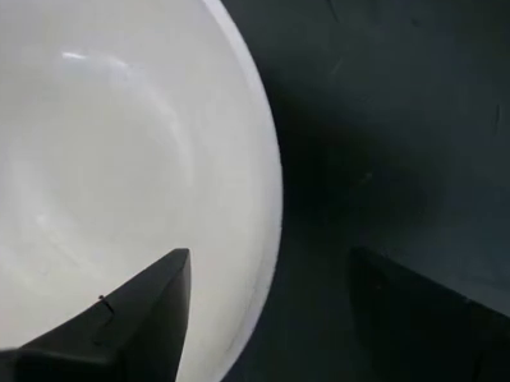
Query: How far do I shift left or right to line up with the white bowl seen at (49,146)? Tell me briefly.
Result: Maybe 8.6 cm to the left.
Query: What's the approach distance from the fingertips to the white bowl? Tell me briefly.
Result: 7.4 cm or so.
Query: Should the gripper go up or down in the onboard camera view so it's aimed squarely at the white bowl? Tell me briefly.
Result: I'd say up.
